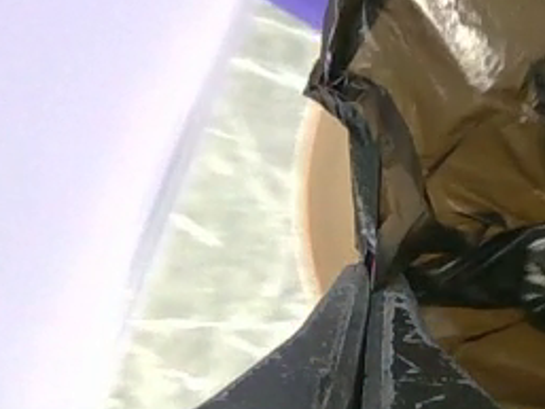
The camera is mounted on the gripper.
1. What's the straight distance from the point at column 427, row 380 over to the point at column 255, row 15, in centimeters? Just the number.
70.2
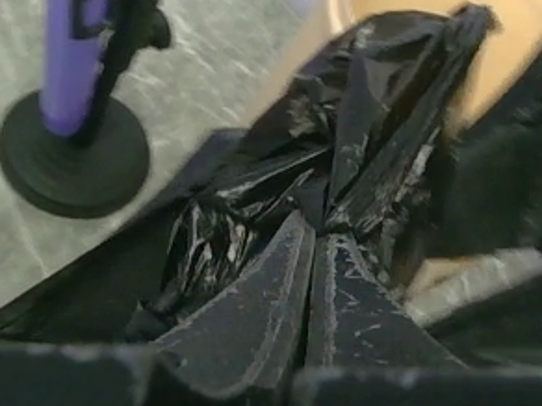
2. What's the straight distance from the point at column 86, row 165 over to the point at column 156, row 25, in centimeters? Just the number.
13.8
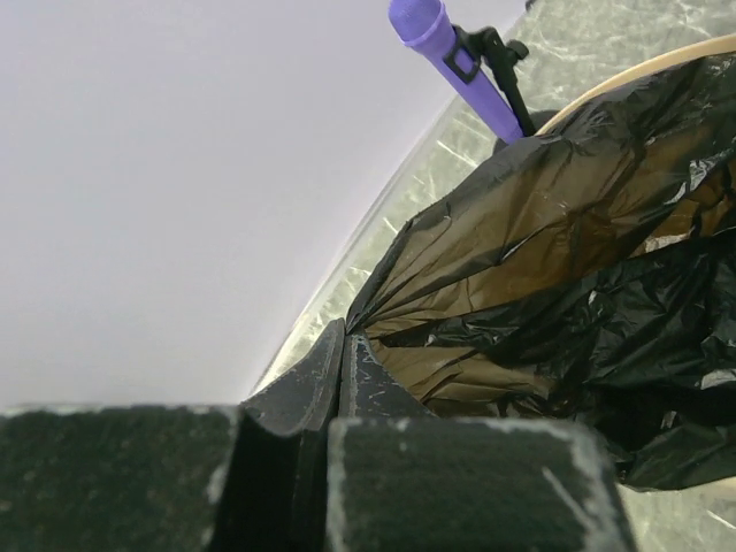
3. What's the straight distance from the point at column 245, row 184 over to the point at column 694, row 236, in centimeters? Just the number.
49.7
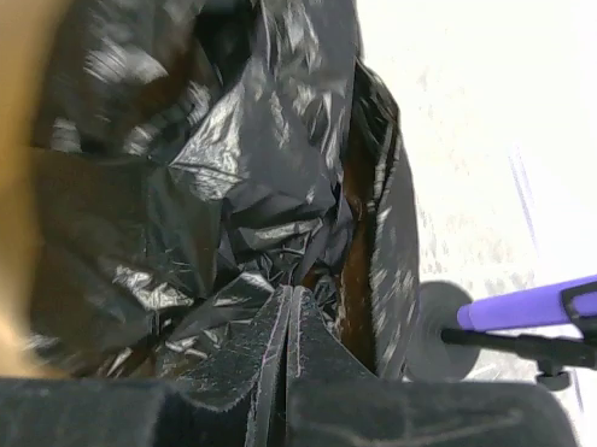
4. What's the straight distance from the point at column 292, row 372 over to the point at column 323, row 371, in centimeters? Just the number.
0.5
